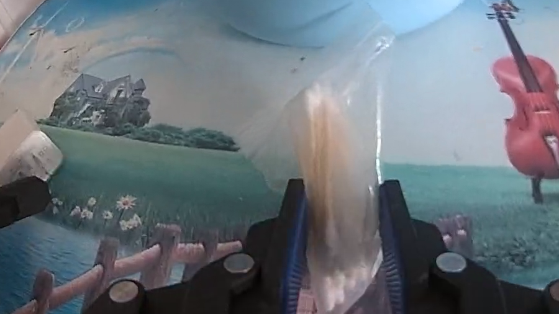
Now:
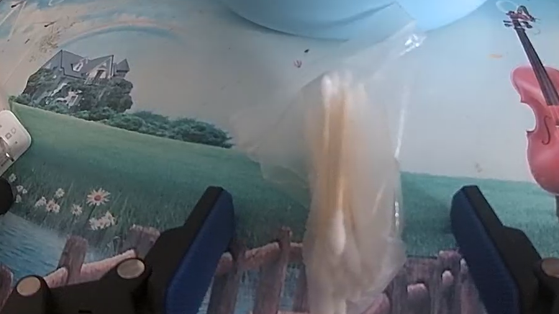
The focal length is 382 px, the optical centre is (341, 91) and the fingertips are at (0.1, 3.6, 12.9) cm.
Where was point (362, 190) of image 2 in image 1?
[345, 189]
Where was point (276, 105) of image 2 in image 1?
[270, 116]
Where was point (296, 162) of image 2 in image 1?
[290, 167]
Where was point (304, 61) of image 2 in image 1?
[299, 68]
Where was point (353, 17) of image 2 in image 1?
[339, 25]
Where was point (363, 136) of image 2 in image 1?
[344, 141]
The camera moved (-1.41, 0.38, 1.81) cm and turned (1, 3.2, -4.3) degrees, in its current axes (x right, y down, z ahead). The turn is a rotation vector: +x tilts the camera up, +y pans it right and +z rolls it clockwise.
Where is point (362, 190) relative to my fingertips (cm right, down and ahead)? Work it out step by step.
In image 1: (345, 189)
Lens distortion: small
Without the rotation = (345, 189) rotated by (-1, -3.2, 4.3) degrees = (316, 196)
Disparity in x = 316 − 362 = -46 px
Pixels from centre = 316 − 341 = -25 px
Depth = (focal length × move right − pixels from centre × move ahead) ÷ disparity = (382 × (-1.41) − (-25) × 1.81) ÷ (-46) = (-538.62 − (-45.25)) ÷ (-46) = -493.37 ÷ (-46) = 10.7 cm
Right of the camera = (x − centre x) × depth ÷ focal length = (362 − 341) × 10.7 ÷ 382 = 0.6 cm
Down from the camera = (y − centre y) × depth ÷ focal length = (190 − 91) × 10.7 ÷ 382 = 2.8 cm
Offset = (right, down, depth) − fingertips = (0.6, 2.8, 10.7) − (0.1, 3.6, 12.9) = (0.5, -0.8, -2.2) cm
Would the fingertips close on that exact spot? maybe
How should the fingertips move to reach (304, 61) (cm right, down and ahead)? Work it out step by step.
In image 1: (299, 68)
Lens distortion: small
Without the rotation = (299, 68) rotated by (-1, -3.2, 4.3) degrees = (279, 71)
Disparity in x = 279 − 304 = -25 px
Pixels from centre = 279 − 341 = -62 px
Depth = (focal length × move right − pixels from centre × move ahead) ÷ disparity = (382 × (-1.41) − (-62) × 1.81) ÷ (-25) = (-538.62 − (-112.22)) ÷ (-25) = -426.4 ÷ (-25) = 17.1 cm
Right of the camera = (x − centre x) × depth ÷ focal length = (304 − 341) × 17.1 ÷ 382 = -1.7 cm
Down from the camera = (y − centre y) × depth ÷ focal length = (61 − 91) × 17.1 ÷ 382 = -1.3 cm
Offset = (right, down, depth) − fingertips = (-1.7, -1.3, 17.1) − (0.1, 3.6, 12.9) = (-1.8, -4.9, 4.2) cm
Would the fingertips close on that exact spot? no
